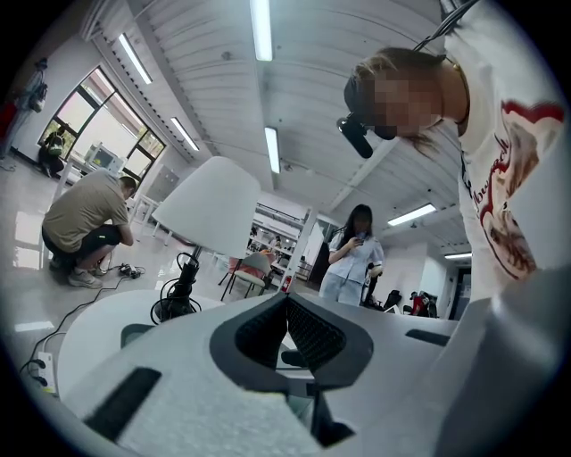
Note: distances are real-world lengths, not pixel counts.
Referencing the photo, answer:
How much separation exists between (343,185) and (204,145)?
393.6 centimetres

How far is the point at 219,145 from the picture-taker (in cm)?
325.6

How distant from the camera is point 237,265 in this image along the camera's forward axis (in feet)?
5.998

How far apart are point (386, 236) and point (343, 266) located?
4.391 meters

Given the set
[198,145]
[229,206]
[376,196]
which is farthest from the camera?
[198,145]

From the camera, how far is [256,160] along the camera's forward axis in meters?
3.391

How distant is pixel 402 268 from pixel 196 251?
18.729ft

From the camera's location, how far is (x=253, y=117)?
2.056 meters

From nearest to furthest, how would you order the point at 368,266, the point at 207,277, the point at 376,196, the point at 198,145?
the point at 368,266 < the point at 207,277 < the point at 376,196 < the point at 198,145

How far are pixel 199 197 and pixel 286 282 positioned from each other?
362.5 cm

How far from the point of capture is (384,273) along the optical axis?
445.4 centimetres

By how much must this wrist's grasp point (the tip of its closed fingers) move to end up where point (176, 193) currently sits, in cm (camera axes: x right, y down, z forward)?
(-19.1, -11.2, 7.5)

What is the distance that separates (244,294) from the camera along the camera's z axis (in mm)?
2152

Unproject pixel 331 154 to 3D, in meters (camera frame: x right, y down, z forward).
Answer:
(0.866, -1.397, 2.317)

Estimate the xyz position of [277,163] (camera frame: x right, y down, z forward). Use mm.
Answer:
(-166, -1336, 2641)

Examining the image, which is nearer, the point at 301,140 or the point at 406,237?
the point at 301,140

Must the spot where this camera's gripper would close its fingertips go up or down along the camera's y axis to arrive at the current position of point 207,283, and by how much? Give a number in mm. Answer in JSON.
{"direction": "down", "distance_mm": 841}

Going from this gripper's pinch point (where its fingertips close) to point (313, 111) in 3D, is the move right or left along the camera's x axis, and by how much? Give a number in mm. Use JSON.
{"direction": "right", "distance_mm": 402}

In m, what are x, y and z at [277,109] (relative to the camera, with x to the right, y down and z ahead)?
(-0.130, -1.924, 1.766)

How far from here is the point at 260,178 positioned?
167.21 inches

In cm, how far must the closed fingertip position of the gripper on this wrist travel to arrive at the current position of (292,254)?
365.1

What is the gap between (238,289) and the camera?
2234mm

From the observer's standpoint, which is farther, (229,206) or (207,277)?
(207,277)

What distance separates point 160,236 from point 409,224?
632.3 centimetres

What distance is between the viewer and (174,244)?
9.534 feet

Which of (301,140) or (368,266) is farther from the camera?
(301,140)

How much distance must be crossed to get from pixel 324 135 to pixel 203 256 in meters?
3.872
